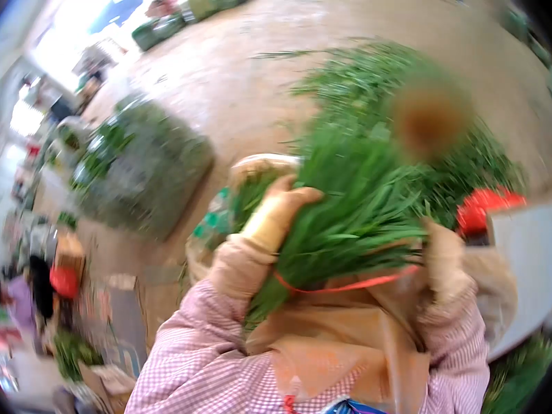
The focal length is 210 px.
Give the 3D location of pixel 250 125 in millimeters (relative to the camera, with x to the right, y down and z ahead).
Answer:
(-133, -436, 1075)

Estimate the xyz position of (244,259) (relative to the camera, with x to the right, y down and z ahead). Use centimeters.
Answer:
(-4.4, 7.3, 28.4)

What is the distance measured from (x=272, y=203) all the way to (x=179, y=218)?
75.0 cm

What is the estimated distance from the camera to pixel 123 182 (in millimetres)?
600

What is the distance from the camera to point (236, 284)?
290mm

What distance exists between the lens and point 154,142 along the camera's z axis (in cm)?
65.8

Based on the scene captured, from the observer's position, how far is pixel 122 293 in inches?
37.66

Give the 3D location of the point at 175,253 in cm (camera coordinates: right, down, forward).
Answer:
(-48.3, 22.3, 92.3)

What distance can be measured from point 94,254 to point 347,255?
5.696ft

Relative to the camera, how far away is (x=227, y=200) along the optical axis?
85.5 centimetres

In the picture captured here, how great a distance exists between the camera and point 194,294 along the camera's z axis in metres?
0.304

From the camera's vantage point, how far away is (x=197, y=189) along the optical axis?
3.014ft

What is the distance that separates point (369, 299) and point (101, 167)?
0.854m

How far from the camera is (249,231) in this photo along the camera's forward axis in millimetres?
295

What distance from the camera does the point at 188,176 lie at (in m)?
0.838
